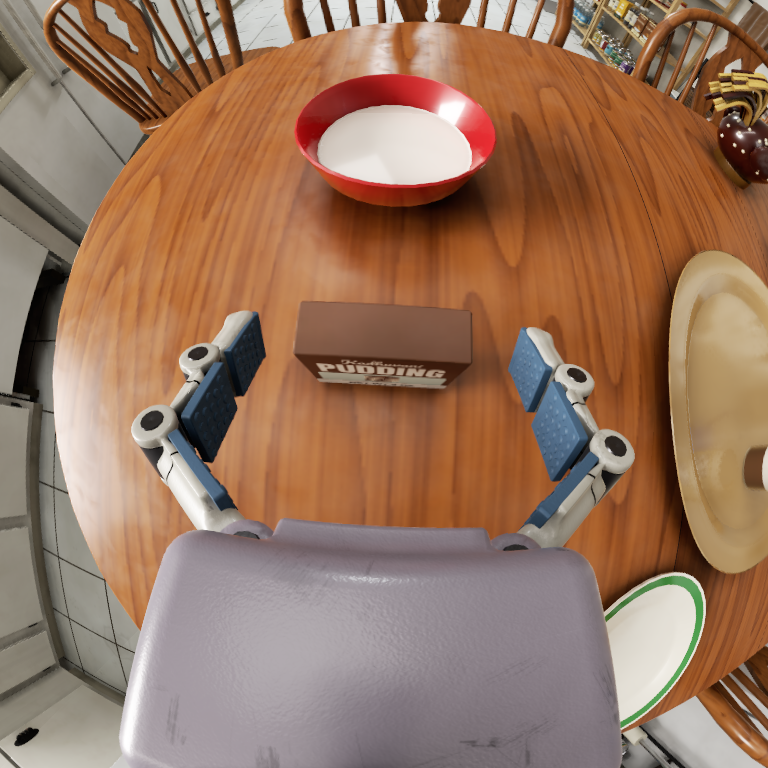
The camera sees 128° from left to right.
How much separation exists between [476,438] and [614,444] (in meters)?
0.141

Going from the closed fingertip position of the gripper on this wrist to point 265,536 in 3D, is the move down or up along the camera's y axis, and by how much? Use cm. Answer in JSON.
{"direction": "down", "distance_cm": 4.9}

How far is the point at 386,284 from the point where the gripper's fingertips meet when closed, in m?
0.114

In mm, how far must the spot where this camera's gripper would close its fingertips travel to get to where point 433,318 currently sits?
33

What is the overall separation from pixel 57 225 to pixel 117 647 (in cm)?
178.7

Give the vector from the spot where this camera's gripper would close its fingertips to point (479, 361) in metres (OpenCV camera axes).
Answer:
(0.064, 0.003, 0.092)

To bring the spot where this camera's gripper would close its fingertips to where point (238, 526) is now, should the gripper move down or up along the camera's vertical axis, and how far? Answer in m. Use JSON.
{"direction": "down", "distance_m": 0.048}

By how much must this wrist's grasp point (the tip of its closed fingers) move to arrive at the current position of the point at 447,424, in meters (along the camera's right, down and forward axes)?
(0.040, 0.045, 0.085)

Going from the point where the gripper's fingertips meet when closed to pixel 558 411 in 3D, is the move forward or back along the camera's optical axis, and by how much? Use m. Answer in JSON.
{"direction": "back", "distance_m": 0.039}

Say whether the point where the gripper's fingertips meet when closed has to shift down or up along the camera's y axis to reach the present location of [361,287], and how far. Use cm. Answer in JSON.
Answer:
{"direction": "up", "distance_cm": 5.0}

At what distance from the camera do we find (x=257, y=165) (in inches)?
10.29

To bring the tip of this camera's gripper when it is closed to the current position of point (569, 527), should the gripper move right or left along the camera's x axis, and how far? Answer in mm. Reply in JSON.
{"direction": "right", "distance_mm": 44}

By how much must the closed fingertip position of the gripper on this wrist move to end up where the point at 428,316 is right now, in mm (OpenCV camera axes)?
(19, -14, 22)

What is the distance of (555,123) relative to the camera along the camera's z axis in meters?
0.282

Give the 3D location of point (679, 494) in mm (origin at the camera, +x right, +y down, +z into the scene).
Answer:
(260, 97, 214)

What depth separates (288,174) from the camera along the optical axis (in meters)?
0.259

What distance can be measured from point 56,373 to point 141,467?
0.489ft

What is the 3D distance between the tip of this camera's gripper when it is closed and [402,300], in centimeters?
10.8

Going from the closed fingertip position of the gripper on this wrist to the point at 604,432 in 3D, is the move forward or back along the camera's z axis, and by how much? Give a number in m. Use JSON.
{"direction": "back", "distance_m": 0.052}

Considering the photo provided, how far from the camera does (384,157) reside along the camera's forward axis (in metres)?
0.226
